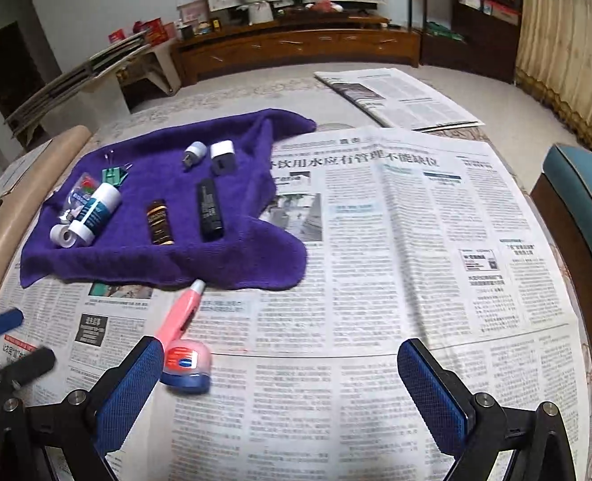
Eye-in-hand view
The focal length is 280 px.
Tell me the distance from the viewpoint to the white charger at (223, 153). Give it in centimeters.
27.2
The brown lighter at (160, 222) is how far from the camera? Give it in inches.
9.6
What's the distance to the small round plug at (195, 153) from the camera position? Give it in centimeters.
29.7
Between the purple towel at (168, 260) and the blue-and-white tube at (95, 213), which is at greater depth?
blue-and-white tube
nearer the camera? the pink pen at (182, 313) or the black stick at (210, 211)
pink pen
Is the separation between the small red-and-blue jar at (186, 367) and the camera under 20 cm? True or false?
true
